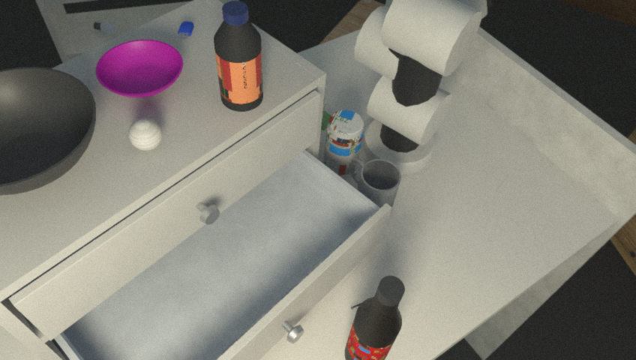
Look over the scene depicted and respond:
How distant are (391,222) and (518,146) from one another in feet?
1.12

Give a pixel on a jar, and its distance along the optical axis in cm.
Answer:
(343, 141), 87.5 cm

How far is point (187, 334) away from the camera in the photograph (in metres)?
0.74

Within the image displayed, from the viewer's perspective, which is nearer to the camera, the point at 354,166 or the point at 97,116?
the point at 97,116

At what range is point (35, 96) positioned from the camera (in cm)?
63.0

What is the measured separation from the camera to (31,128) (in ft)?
2.07

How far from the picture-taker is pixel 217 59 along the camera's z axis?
0.62 meters

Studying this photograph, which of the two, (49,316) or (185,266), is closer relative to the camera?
(49,316)

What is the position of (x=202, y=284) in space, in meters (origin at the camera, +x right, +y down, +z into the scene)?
(-0.180, 0.164, 0.785)

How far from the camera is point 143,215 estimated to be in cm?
59.1

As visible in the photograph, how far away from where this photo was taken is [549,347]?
5.285 ft

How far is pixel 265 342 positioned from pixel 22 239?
328mm

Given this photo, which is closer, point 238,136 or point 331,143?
point 238,136

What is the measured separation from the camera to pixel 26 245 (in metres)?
0.54

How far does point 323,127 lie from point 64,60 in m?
1.13

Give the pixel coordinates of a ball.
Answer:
(145, 134)

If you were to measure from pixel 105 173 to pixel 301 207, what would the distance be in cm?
36.5

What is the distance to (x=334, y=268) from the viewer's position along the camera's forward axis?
731 mm

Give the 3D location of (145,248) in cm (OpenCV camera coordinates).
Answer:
(-21.8, 8.7, 63.3)

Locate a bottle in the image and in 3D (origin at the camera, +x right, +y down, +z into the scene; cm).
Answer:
(376,322), at (7.1, 17.3, 60.9)

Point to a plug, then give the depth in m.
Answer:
(185, 30), 0.763 m
